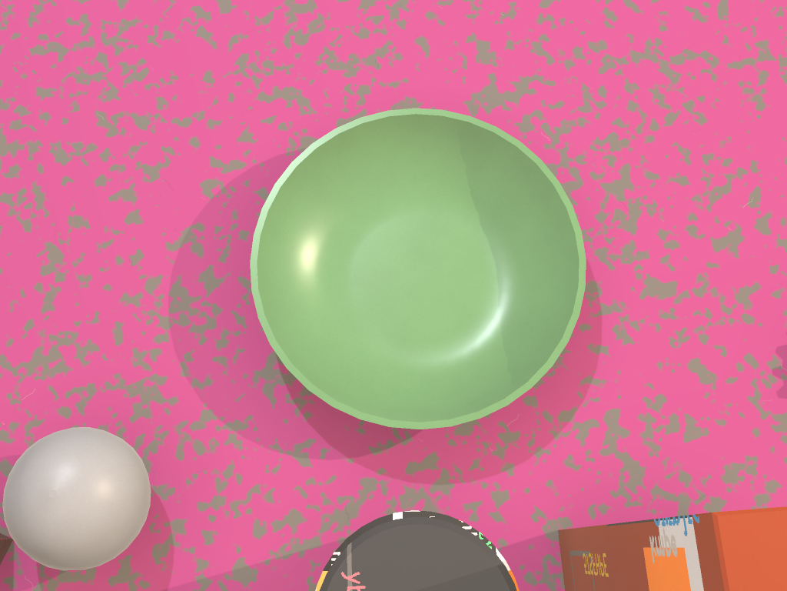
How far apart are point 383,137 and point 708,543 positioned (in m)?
0.264

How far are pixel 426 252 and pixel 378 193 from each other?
0.118ft

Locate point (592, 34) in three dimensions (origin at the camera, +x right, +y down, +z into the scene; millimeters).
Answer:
(100, -131, 456)

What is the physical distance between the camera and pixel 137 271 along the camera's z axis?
0.425 metres

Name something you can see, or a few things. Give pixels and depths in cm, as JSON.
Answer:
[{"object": "bowl", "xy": [418, 268], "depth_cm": 42.0}]

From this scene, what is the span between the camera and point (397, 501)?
39.6cm

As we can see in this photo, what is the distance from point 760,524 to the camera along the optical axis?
195mm

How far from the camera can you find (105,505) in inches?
13.69

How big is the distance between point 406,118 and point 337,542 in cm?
19.0

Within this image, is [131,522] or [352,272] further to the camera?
[352,272]

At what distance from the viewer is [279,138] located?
442 mm

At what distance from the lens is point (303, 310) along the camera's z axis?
40.7cm

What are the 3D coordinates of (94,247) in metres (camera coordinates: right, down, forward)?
(-0.141, -0.023, 0.428)

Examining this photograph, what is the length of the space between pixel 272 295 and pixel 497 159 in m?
0.120

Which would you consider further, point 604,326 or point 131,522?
point 604,326

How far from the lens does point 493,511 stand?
1.294 feet

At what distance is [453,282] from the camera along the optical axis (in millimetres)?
418

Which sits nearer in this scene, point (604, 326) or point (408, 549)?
point (408, 549)
